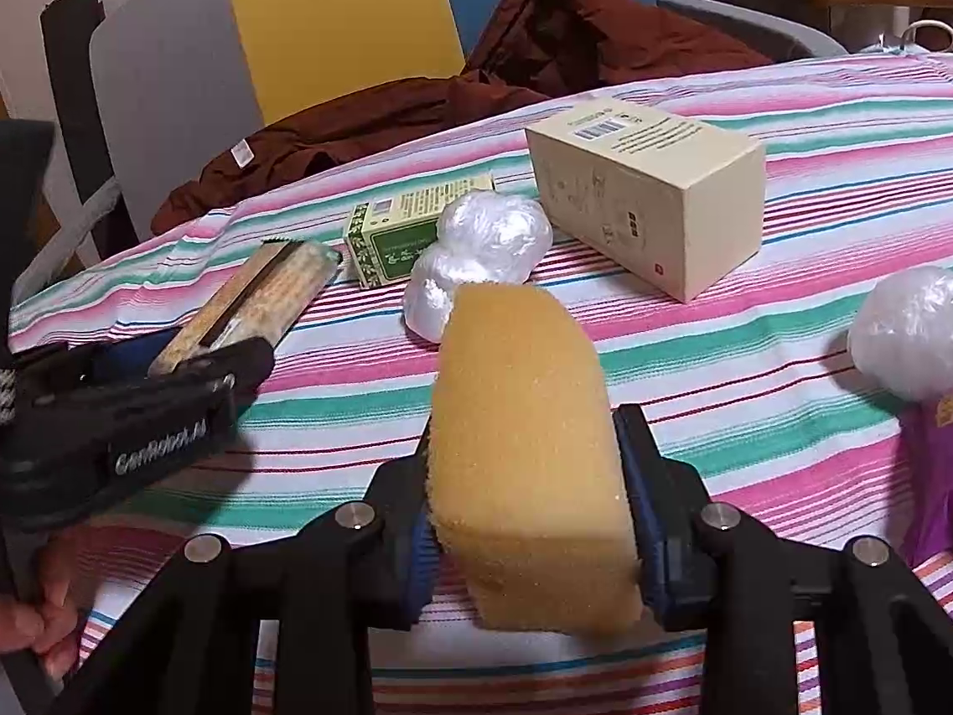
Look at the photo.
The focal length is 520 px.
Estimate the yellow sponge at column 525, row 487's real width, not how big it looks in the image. The yellow sponge at column 525, row 487 measures 0.034 meters across.
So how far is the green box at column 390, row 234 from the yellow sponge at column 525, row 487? The estimated distance from the yellow sponge at column 525, row 487 to the green box at column 390, row 234 is 0.161 meters.
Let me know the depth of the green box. The distance from the camera to the green box is 0.218 meters.
